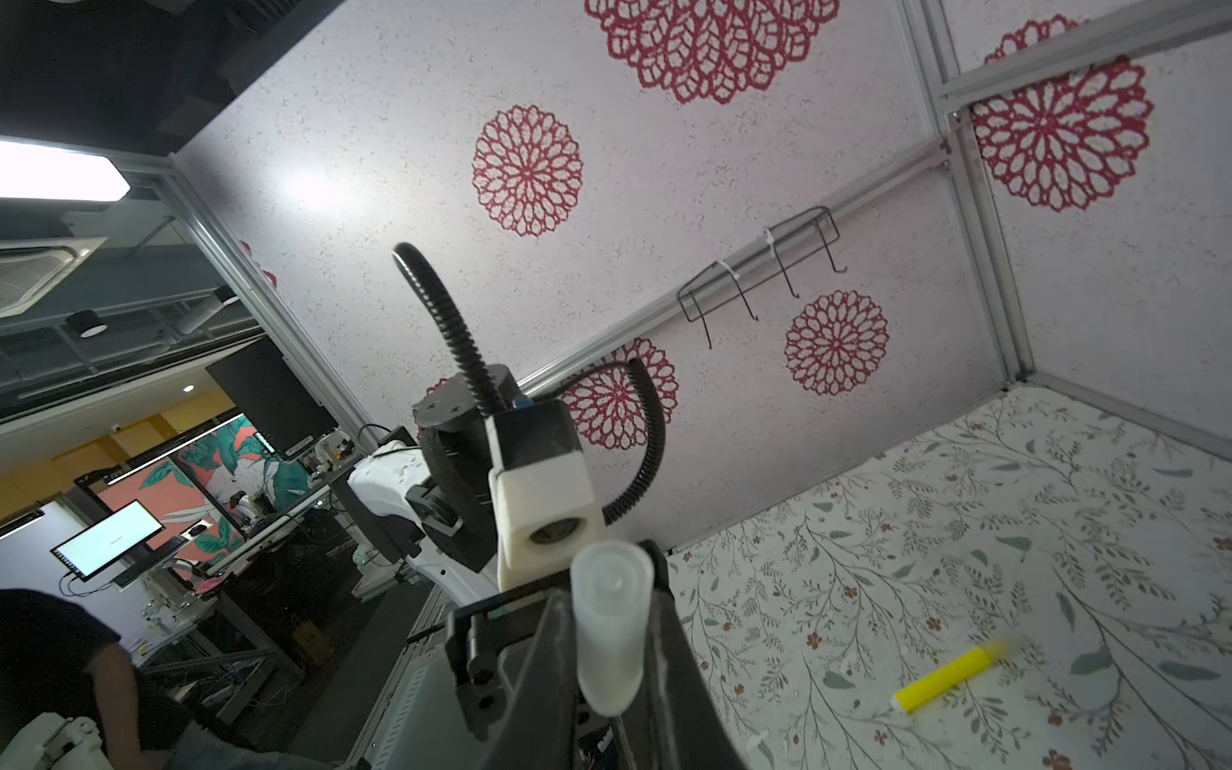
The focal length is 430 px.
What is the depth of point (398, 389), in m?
0.77
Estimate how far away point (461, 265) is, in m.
0.70
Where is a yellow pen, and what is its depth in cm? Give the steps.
Position in the image: (951, 675)
Opposite edges: (895, 707), (1016, 637)
Apparent span = sqrt((1016 - 895)^2 + (707 - 637)^2) = 140 px
Physical span: about 13.4 cm
Distance = focal length * physical span / apparent span = 430 * 13.4 / 140 = 41.2 cm
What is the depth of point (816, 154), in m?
0.64
